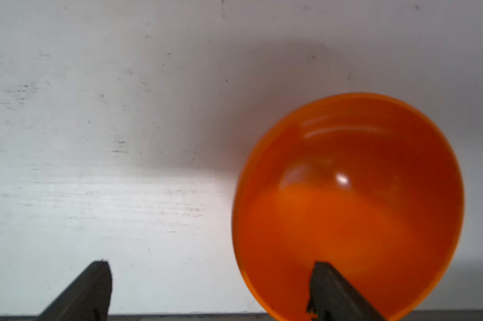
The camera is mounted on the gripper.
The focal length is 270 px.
In a straight line, how far is the lone orange bowl at pixel (x=346, y=210) from the fingertips? Answer: About 0.111 meters.
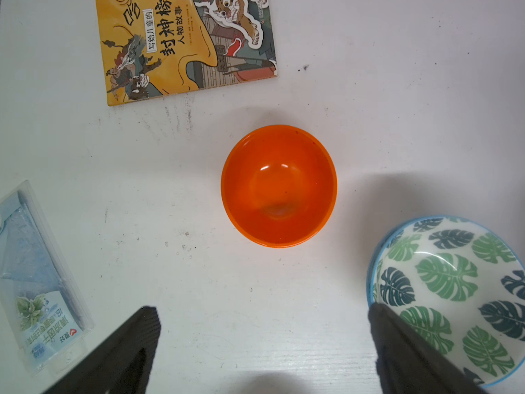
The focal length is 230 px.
In a straight line, how far is the picture book at pixel (x=188, y=38) from the fingertips? Answer: About 0.330 meters.
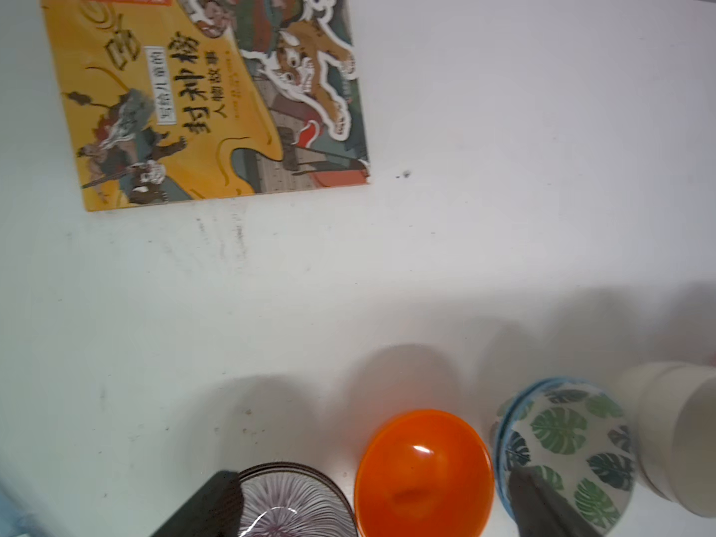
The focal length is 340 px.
In a straight line, how far is the picture book at pixel (x=216, y=103) from the fingertips? Answer: About 0.303 meters.
